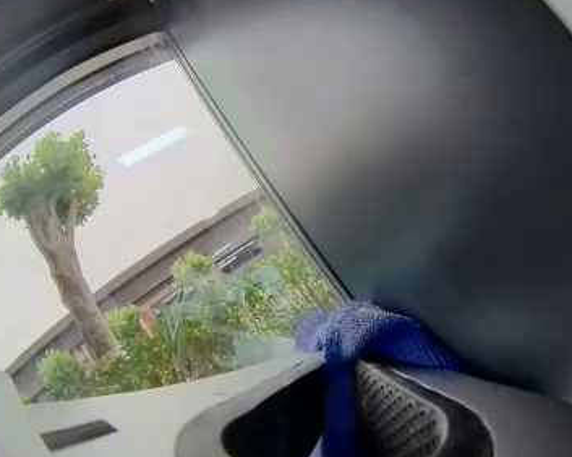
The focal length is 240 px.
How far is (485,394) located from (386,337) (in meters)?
0.04

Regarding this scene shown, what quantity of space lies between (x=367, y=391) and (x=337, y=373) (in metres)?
0.01

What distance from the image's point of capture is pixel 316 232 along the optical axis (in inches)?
3.86

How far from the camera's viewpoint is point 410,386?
0.207ft

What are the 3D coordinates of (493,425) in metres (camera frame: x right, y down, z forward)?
(0.047, 0.048, 0.035)

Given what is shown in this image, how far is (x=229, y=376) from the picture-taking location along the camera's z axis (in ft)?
0.27

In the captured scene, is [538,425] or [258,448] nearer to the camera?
[538,425]

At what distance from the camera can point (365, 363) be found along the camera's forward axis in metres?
0.09

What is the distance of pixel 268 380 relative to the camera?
0.260 ft

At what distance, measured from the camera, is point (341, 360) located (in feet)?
0.30

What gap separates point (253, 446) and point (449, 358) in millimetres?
79

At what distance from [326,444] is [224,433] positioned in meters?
0.07

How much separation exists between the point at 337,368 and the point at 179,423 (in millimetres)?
65

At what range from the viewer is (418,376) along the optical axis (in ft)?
0.22

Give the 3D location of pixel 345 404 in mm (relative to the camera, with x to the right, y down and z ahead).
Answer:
(23, 78, 91)

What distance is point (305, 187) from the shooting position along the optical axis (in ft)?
0.29

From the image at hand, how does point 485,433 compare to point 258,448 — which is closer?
point 485,433

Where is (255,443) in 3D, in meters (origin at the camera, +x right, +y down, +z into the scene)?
(-0.013, 0.065, 0.061)

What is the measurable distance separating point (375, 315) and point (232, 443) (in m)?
0.07

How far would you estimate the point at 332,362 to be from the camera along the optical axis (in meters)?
0.09
